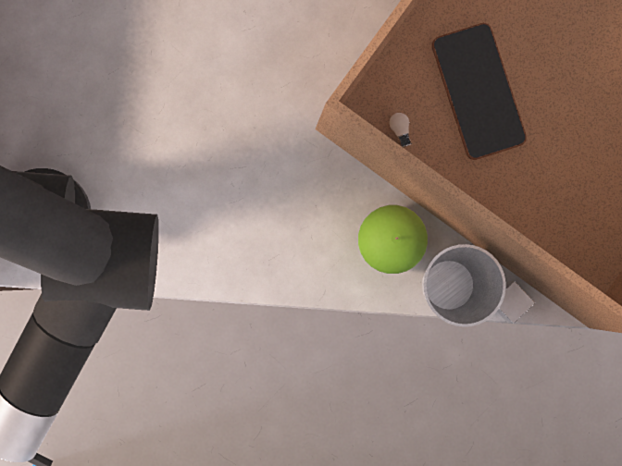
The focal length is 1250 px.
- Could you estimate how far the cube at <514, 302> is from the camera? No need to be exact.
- 5 ft
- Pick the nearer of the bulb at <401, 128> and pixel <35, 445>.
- pixel <35, 445>
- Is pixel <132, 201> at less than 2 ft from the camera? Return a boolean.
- false
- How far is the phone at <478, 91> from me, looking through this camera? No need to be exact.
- 5 ft
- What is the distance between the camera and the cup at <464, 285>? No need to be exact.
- 5 ft
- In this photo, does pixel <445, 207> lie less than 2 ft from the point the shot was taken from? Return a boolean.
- false
